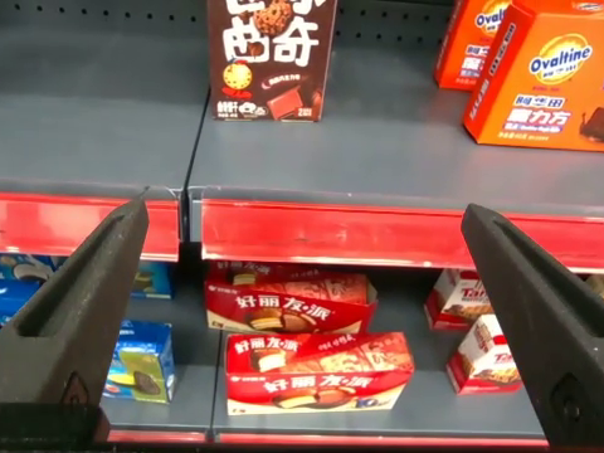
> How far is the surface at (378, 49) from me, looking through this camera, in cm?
44.9 centimeters from the camera.
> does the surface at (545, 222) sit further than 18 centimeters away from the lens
Yep
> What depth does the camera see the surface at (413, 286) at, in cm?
69.0 centimeters, roughly.
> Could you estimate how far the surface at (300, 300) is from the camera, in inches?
The surface at (300, 300) sits about 21.6 inches away.
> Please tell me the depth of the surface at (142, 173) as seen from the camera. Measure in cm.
24.8 centimeters or so.
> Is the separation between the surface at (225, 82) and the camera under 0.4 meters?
Yep
